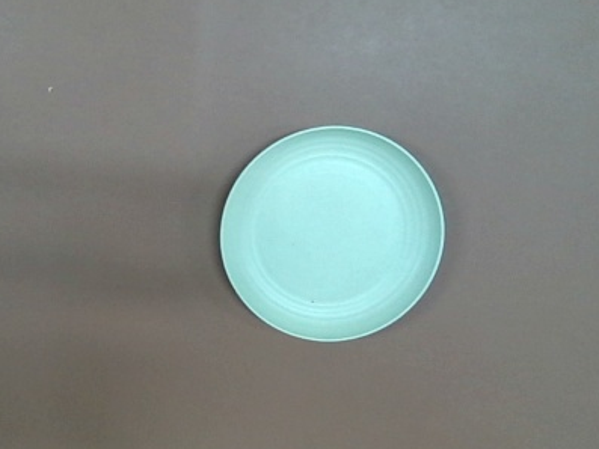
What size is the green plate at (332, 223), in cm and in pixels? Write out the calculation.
Physical span ≈ 22.7 cm
Edge pixels: (221, 234), (442, 234)
Span in the image = 442 - 221 = 221 px
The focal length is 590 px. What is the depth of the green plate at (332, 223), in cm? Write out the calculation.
Depth = focal length * physical span / span in the image = 590 * 22.7 / 221 = 60.6 cm
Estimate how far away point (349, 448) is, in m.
0.69
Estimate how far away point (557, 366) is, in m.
0.64
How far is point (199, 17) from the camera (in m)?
0.57
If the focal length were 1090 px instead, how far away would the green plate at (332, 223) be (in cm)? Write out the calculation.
Depth = focal length * physical span / span in the image = 1090 * 22.7 / 221 = 112.0 cm
